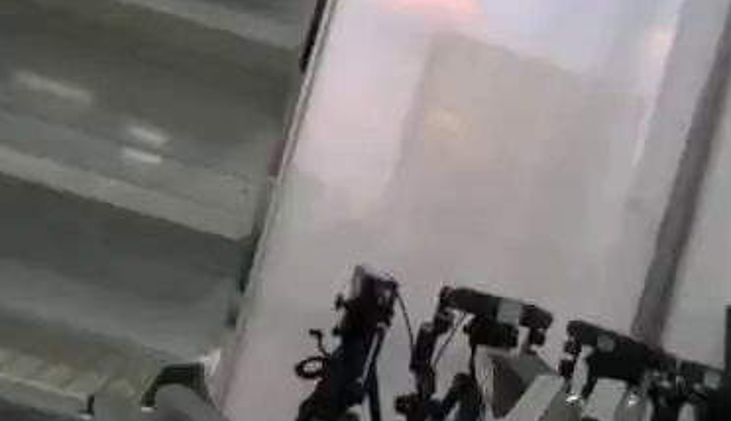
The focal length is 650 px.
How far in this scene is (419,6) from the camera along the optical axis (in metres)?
1.743

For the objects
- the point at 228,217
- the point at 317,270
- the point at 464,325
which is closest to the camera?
the point at 228,217

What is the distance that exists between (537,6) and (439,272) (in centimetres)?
76.5

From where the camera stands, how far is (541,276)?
1.796m

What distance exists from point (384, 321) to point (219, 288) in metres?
0.470

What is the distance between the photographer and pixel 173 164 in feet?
4.776

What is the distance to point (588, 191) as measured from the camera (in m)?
1.815

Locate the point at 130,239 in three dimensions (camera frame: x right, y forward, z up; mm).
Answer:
(-521, 1420, -63)

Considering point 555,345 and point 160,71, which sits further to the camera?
point 555,345

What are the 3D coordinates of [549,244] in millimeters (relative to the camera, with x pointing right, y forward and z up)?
(500, 1800, -95)

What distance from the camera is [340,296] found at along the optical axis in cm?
130.9

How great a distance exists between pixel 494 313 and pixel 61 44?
43.36 inches

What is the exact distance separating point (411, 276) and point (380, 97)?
0.476 metres

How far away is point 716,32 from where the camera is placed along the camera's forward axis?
1867mm

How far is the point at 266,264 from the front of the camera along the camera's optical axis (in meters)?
1.624

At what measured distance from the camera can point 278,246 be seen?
163.4 cm

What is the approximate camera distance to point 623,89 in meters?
1.829

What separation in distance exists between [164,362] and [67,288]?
28.0 centimetres

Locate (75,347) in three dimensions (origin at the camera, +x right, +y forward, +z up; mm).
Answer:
(-598, 1306, -281)

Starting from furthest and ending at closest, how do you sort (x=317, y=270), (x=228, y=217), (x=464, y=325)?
(x=317, y=270) > (x=464, y=325) > (x=228, y=217)

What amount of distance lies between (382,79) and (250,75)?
40.0cm

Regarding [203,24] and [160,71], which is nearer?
[203,24]

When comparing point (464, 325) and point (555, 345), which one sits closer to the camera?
point (464, 325)
